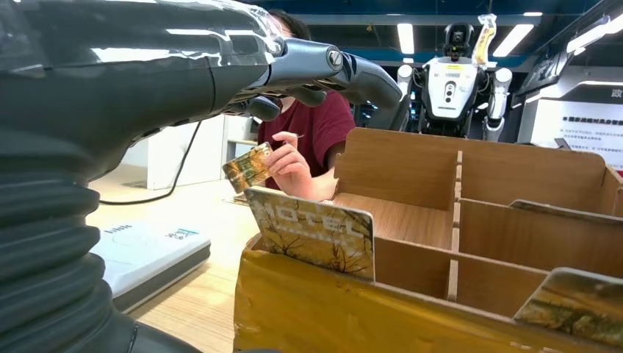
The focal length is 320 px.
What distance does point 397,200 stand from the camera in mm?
282

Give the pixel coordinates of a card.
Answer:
[247, 166]

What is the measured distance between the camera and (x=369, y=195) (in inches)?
11.42

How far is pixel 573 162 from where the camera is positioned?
22.5 cm
